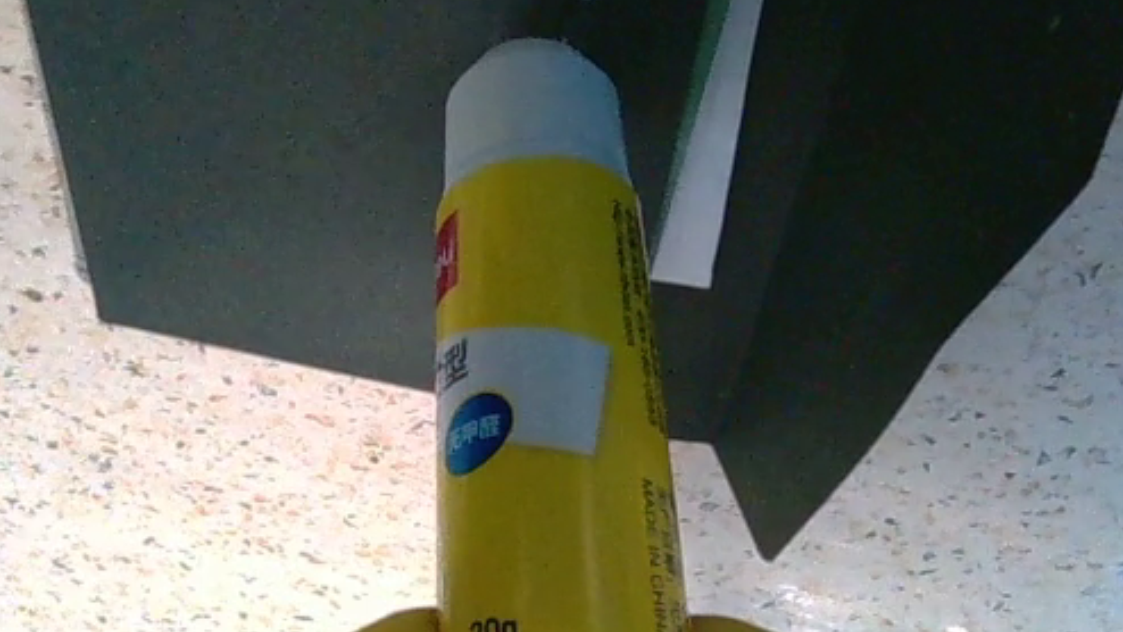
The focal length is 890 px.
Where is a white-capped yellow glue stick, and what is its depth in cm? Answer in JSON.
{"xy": [562, 587], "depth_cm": 7.9}
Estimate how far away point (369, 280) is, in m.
0.164
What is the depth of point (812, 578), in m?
0.202
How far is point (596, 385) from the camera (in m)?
0.089
